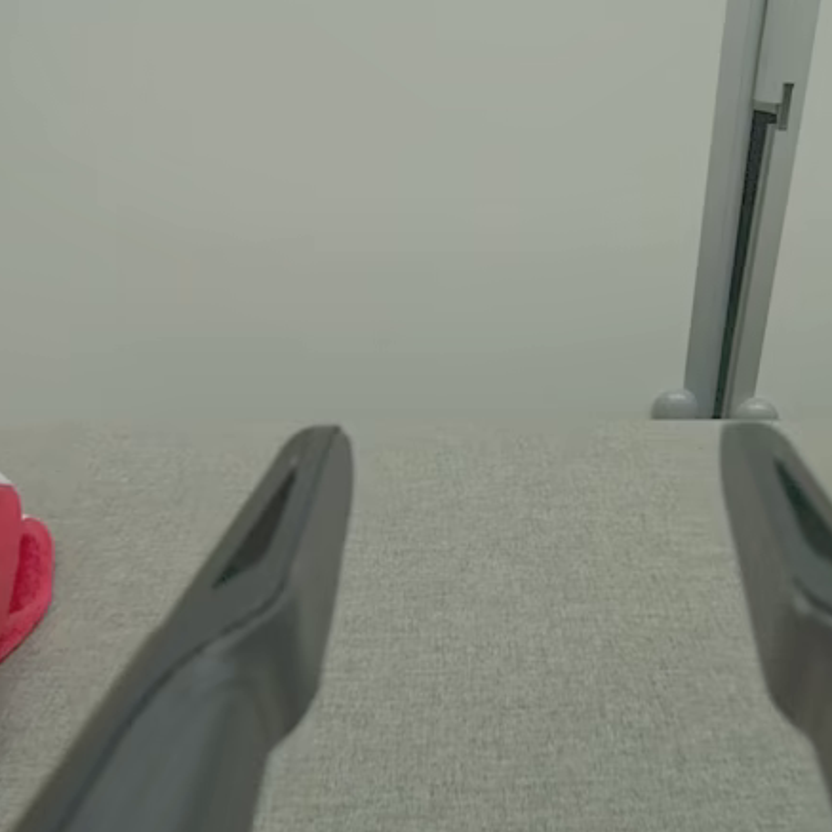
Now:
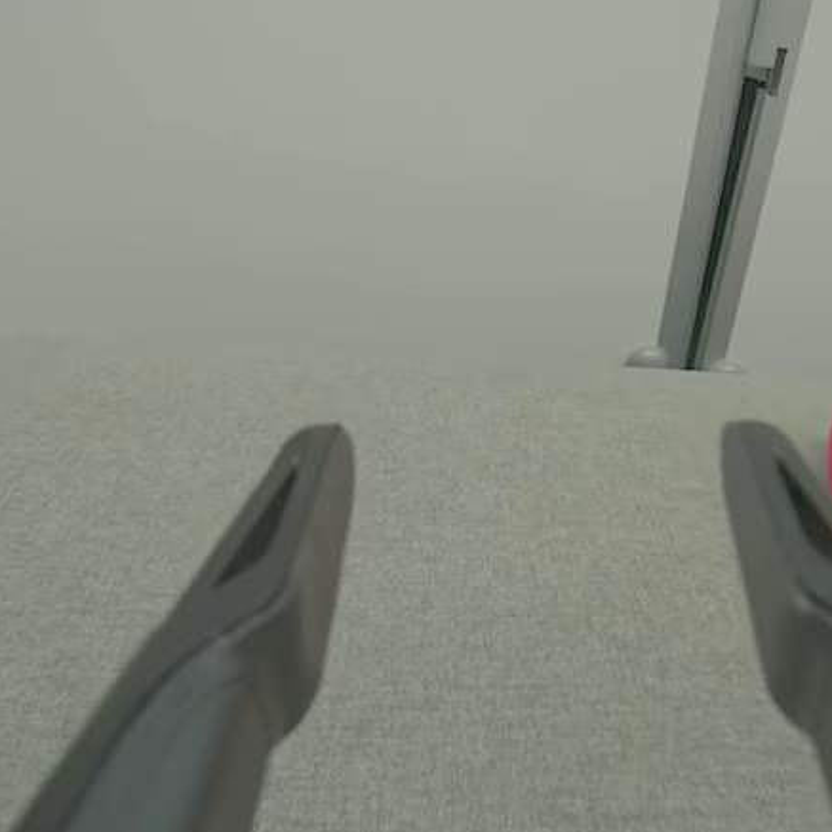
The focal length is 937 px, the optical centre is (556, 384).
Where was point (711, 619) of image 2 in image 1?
[731, 697]
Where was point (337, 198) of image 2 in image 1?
[354, 264]
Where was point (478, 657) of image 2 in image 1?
[488, 752]
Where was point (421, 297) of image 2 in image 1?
[443, 357]
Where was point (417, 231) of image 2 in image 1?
[435, 291]
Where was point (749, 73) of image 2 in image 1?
[757, 107]
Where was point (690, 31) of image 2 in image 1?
[694, 75]
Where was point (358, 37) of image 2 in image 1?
[365, 105]
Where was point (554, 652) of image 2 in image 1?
[567, 742]
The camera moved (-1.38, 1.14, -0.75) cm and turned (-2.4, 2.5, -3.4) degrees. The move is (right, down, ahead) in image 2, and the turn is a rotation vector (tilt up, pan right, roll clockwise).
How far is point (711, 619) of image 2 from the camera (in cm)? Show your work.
In image 1: (731, 697)
Lens distortion: small
Corrected for the turn = (731, 697) rotated by (2.4, -2.5, 3.4) degrees = (670, 660)
Shift in x = 670 - 711 = -41 px
Pixels from centre = 670 - 556 = 114 px
Depth = (focal length * move right - pixels from centre * move ahead) / shift = (937 * (-1.38) - 114 * (-0.75)) / (-41) = (-1293.06 - (-85.5)) / (-41) = -1207.56 / (-41) = 29.5 cm
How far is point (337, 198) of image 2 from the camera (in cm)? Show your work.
In image 1: (354, 264)
Lens distortion: small
Corrected for the turn = (354, 264) rotated by (2.4, -2.5, 3.4) degrees = (318, 209)
Shift in x = 318 - 337 = -19 px
Pixels from centre = 318 - 556 = -238 px
Depth = (focal length * move right - pixels from centre * move ahead) / shift = (937 * (-1.38) - (-238) * (-0.75)) / (-19) = (-1293.06 - 178.5) / (-19) = -1471.56 / (-19) = 77.5 cm
